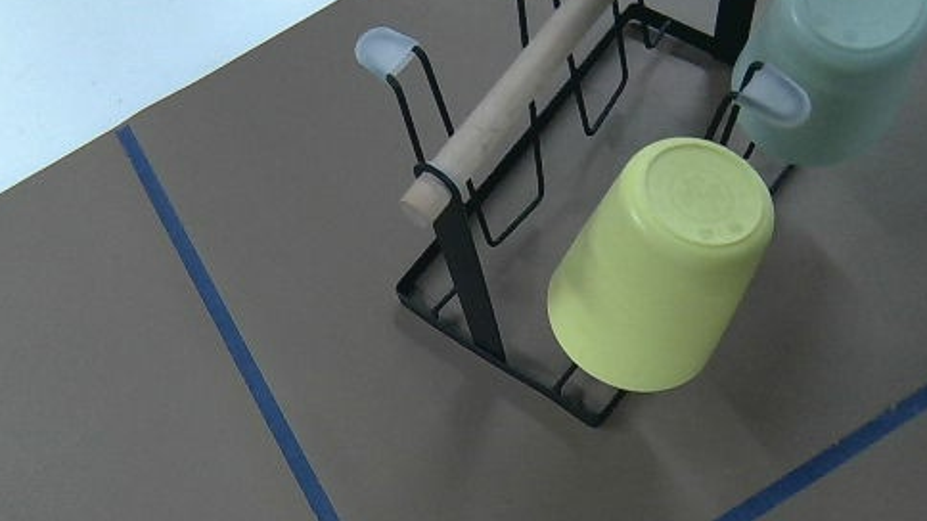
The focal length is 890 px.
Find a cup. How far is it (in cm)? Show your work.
Pixel: (648, 284)
Endpoints: (595, 375), (729, 152)
Size in the image = sqrt((729 - 595)**2 + (375 - 152)**2) = 260 px
Physical size ~ 10.1 cm
Distance = focal length * physical size / size in the image = 890 * 10.1 / 260 = 34.6 cm
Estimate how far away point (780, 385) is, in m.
0.450
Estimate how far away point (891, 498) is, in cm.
42.4
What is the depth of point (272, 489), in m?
0.465
